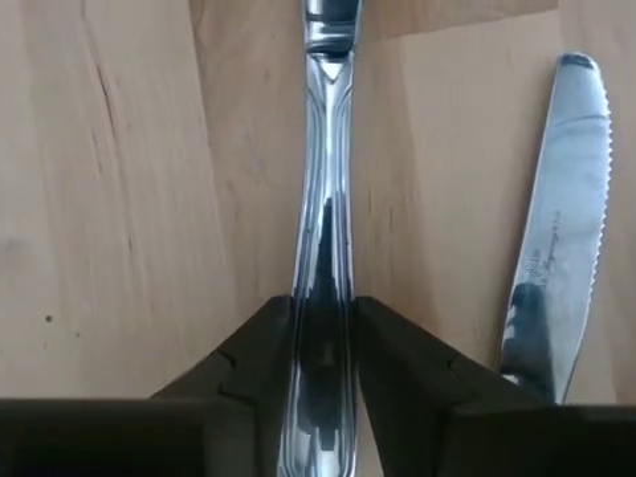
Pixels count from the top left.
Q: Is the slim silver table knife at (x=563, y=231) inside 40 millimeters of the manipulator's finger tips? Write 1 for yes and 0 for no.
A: 0
